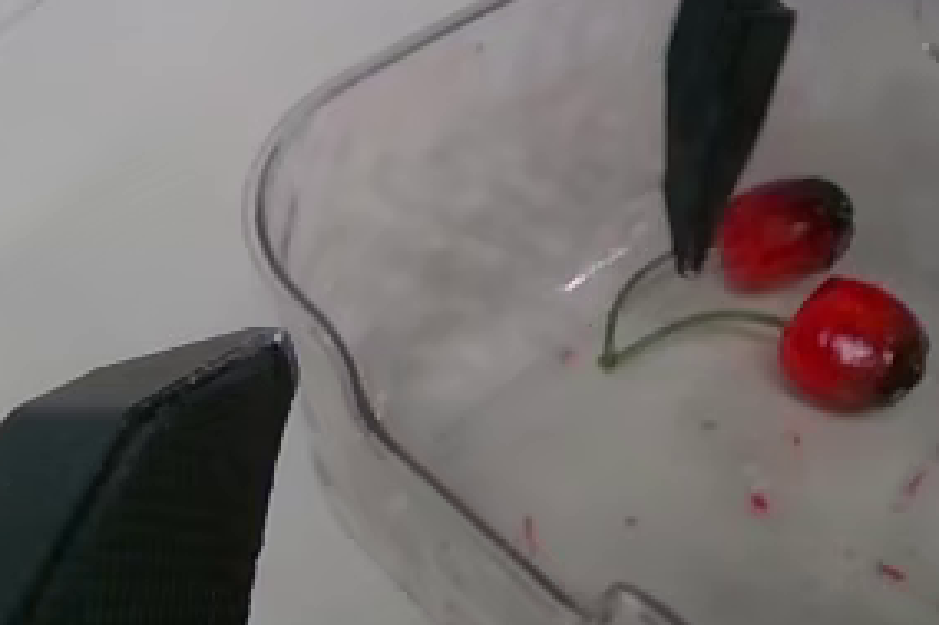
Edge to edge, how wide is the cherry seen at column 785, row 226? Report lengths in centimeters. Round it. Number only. 3
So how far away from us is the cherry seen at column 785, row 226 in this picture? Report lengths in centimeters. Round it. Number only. 28
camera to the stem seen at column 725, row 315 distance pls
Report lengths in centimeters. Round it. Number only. 28
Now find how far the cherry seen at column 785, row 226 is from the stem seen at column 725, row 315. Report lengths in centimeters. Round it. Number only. 2
